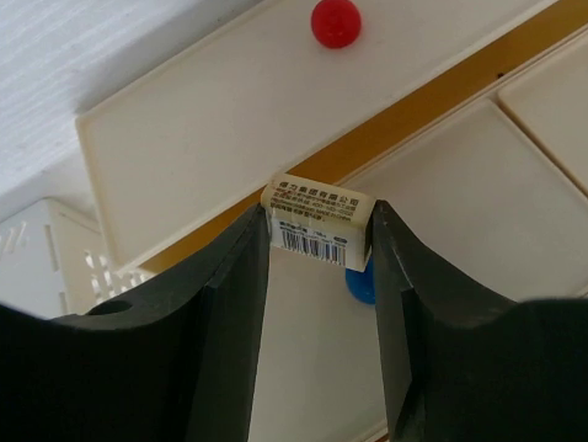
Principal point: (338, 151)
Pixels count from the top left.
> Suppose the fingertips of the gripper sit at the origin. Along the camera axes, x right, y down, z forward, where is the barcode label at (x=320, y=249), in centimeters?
(0.0, 0.9, -0.9)
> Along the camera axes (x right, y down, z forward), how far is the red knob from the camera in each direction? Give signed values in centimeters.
(0.0, -4.6, 17.7)
